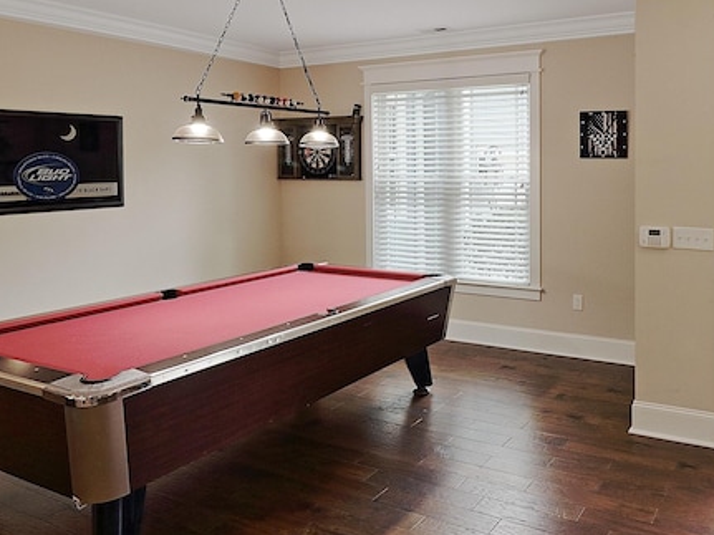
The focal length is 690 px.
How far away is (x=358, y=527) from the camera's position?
3024 mm

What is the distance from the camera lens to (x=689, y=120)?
359cm

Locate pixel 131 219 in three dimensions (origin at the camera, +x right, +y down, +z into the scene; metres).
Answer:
(-1.75, -0.38, 5.53)

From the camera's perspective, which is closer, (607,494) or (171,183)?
(607,494)

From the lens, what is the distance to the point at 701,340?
12.1 ft

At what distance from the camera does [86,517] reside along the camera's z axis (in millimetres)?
3218

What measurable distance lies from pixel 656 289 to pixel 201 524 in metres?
2.67

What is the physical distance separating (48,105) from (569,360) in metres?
4.29

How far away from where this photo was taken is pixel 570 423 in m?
4.10

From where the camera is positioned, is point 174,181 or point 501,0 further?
point 174,181

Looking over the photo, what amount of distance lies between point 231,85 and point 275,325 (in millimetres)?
3716

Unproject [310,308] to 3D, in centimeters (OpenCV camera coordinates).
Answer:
(-24, 22, 367)

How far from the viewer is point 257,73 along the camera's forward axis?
6604mm

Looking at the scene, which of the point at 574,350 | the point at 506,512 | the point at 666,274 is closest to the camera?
the point at 506,512

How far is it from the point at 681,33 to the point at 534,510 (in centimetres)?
259

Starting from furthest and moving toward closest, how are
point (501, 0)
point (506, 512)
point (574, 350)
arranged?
point (574, 350)
point (501, 0)
point (506, 512)

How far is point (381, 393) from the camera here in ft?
15.7

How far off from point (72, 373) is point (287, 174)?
4.56 metres

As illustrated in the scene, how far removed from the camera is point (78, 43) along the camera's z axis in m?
5.09

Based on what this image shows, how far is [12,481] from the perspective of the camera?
364 centimetres

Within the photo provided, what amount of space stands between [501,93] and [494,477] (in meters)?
3.38

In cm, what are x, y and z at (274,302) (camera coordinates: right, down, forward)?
(-45, 19, 388)
